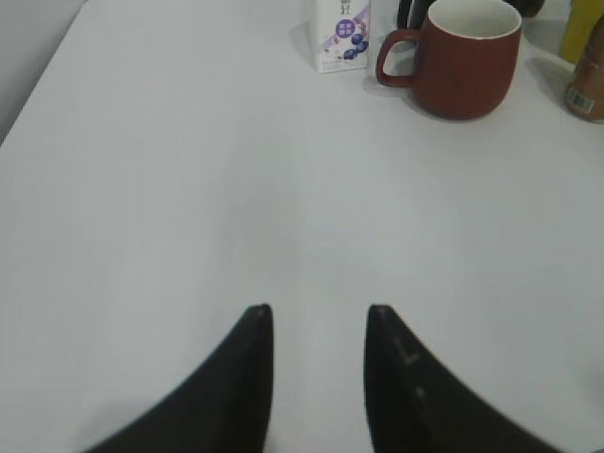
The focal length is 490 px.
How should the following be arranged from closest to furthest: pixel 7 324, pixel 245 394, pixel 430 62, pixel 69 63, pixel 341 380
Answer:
pixel 245 394
pixel 341 380
pixel 7 324
pixel 430 62
pixel 69 63

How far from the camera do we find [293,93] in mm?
486

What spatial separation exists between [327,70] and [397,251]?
0.773 ft

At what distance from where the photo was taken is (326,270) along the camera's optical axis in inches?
13.68

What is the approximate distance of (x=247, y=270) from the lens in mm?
350

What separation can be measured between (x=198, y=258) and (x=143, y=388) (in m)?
0.096

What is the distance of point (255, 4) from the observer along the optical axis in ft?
2.001

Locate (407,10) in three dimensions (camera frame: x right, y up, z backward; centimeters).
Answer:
(10.4, 21.3, -48.2)

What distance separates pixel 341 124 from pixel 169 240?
0.622 feet

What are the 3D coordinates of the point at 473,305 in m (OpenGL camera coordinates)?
(0.112, -0.052, -0.326)

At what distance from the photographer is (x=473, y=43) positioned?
1.258 ft

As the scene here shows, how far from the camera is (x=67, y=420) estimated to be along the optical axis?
0.944 ft

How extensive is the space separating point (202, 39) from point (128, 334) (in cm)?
36.8

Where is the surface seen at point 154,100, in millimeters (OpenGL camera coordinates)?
(-145, 123, -484)

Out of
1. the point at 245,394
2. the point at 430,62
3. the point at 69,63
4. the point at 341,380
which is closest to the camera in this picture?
the point at 245,394

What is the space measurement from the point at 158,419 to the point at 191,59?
1.680 ft

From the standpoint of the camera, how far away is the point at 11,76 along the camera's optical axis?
0.498m

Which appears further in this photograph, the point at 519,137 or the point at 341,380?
the point at 519,137

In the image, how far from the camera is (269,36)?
55.9 cm

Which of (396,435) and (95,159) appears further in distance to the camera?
(95,159)

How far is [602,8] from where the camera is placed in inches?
17.64

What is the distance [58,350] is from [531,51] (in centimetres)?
52.0
